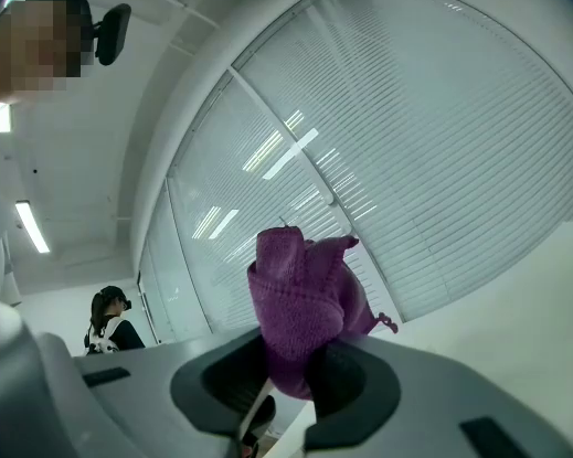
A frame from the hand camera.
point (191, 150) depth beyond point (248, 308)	30.4 centimetres.
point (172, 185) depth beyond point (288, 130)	64.7 centimetres.
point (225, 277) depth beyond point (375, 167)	38.9 centimetres.
